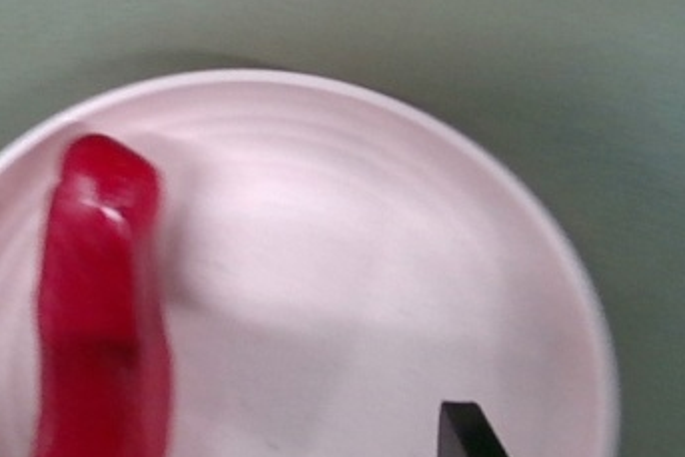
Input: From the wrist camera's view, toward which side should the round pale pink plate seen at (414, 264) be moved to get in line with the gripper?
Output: left
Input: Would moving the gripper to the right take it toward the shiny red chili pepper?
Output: no
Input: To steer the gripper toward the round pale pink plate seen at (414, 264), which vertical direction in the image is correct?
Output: up
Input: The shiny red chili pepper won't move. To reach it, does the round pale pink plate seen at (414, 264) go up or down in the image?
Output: down
